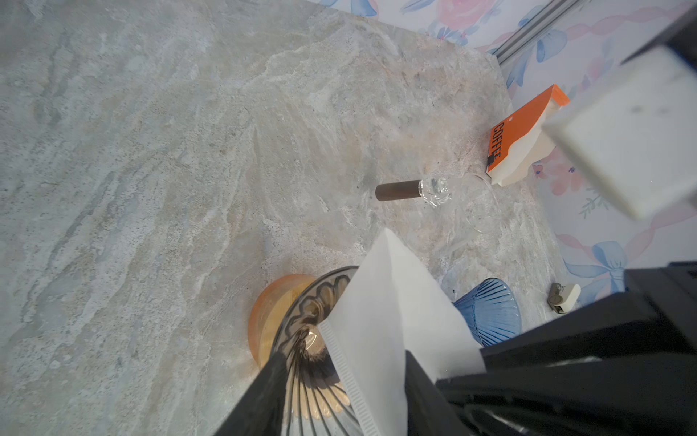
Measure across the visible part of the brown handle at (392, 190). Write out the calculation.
Physical size ≈ 5.8 cm
Edges: (375, 193), (418, 188)
Apparent size = √((418 - 375)² + (193 - 188)²) = 43 px
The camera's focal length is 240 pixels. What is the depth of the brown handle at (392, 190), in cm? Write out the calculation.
Depth = focal length · physical size / apparent size = 240 · 5.8 / 43 = 32.4 cm
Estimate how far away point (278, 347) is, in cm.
13.4
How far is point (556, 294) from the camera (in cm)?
52.4
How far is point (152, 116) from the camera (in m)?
0.27
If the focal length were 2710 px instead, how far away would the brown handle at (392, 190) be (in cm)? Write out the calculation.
Depth = focal length · physical size / apparent size = 2710 · 5.8 / 43 = 365.5 cm
